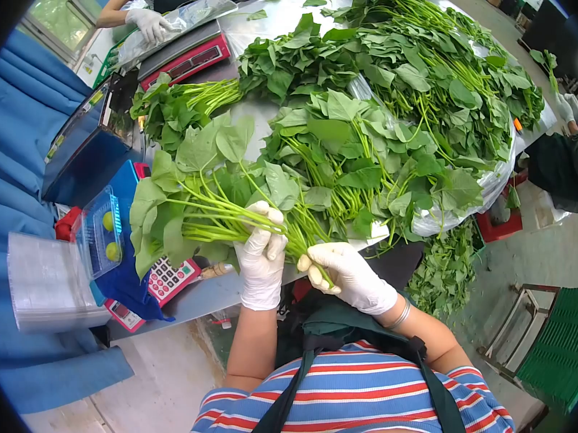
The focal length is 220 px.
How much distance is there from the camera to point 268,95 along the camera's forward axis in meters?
0.491

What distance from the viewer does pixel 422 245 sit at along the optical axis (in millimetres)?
404

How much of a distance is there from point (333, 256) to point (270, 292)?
99 mm

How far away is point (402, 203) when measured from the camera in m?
0.365

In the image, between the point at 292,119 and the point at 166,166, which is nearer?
the point at 166,166

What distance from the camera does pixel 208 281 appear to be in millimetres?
426

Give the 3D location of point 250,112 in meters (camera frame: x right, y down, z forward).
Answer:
(-0.094, -0.253, 0.490)

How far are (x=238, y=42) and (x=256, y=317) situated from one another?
790 mm

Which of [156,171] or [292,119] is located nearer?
[156,171]

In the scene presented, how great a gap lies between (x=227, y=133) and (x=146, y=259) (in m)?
0.177

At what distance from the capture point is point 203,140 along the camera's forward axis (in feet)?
0.691

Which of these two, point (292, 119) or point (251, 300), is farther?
point (292, 119)

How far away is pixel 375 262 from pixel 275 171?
0.264 meters

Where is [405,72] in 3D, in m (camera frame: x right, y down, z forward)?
(0.241, -0.304, 0.343)

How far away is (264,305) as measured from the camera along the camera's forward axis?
28.6cm

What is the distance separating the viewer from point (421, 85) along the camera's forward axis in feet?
1.138

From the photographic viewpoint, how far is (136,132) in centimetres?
55.4

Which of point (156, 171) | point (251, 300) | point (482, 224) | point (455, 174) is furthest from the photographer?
point (482, 224)

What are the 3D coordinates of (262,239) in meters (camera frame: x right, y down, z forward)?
(-0.027, 0.023, 0.225)

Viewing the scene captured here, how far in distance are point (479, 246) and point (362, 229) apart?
103.3 cm

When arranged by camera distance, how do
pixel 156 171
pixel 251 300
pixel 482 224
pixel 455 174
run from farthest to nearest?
pixel 482 224 → pixel 455 174 → pixel 251 300 → pixel 156 171

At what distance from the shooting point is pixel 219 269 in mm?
405

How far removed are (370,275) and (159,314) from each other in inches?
17.41
